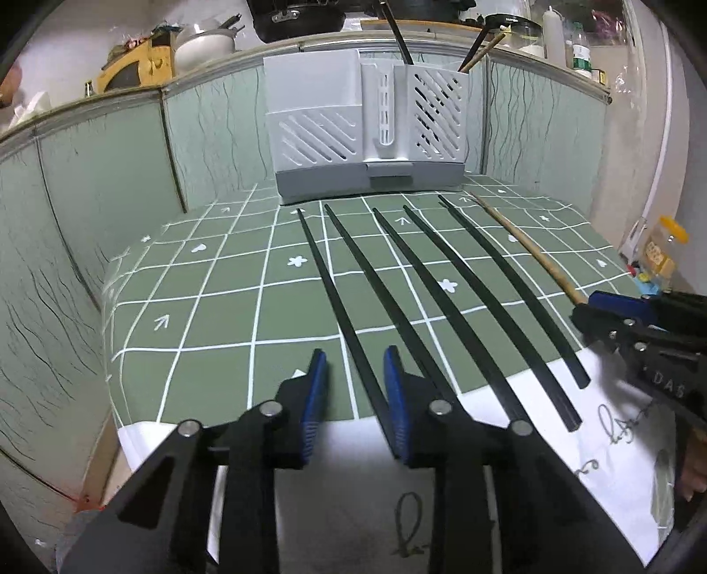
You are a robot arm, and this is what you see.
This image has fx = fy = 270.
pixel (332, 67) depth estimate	0.223 m
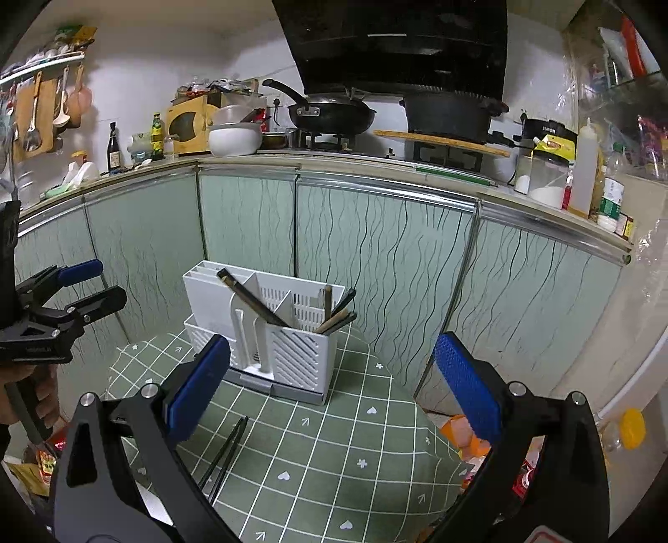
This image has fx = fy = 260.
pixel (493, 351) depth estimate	0.538 m
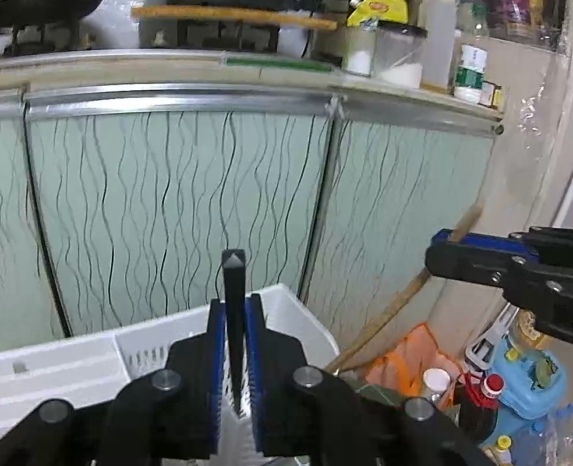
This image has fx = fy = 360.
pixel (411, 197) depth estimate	0.660 m
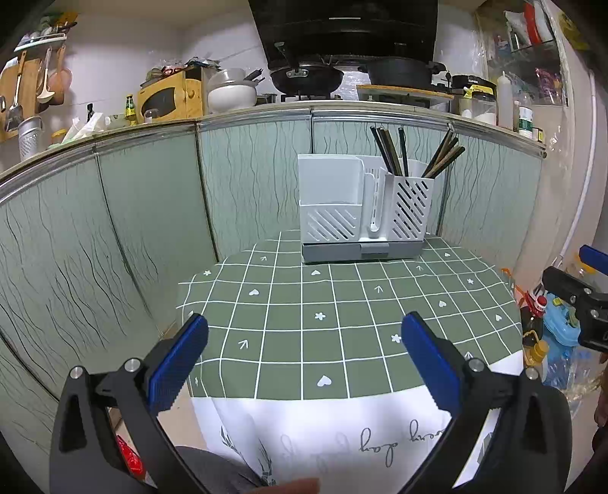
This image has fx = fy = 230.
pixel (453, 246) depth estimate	0.470 m
